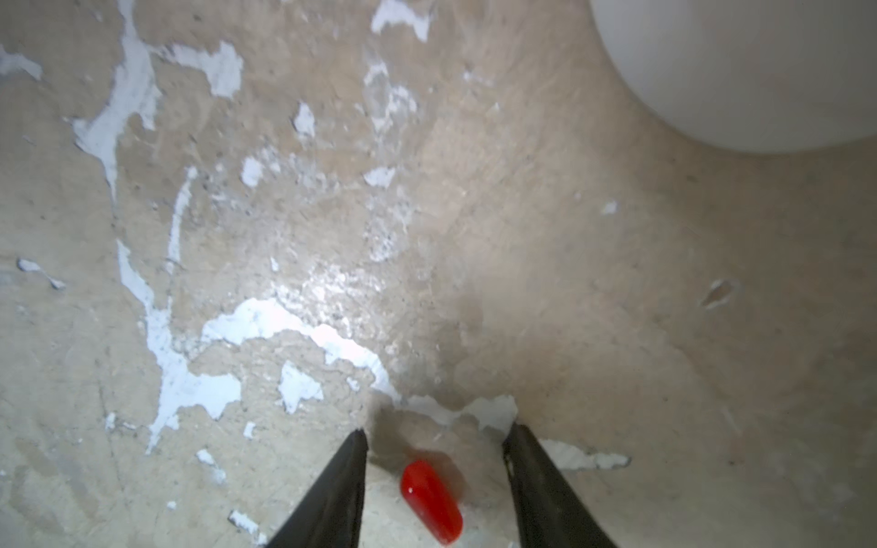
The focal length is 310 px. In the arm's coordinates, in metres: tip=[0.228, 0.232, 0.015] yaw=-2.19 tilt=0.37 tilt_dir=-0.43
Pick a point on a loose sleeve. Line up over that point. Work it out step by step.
Loose sleeve: pixel (432, 500)
Going straight down, the gripper lands at: (439, 438)
Offset right in the image ≈ -0.001 m
Offset up in the image ≈ -0.016 m
Image right, in the arm's axes = (cos(yaw), sin(yaw)) = (cos(-2.19), sin(-2.19)) = (-0.580, -0.814)
Image up, in the arm's axes = (-sin(yaw), cos(yaw)) = (0.814, -0.580)
Move = offset right × image right + offset up × image up = -0.001 × (-0.580, -0.814) + (-0.016) × (0.814, -0.580) = (-0.012, 0.010) m
Goal = tip + move = (0.228, 0.232) + (-0.012, 0.010) = (0.216, 0.242) m
Distance to move = √((-0.012)² + 0.010²) = 0.016 m
Lined up before moving (within 0.02 m)? 0.016 < 0.02, so yes
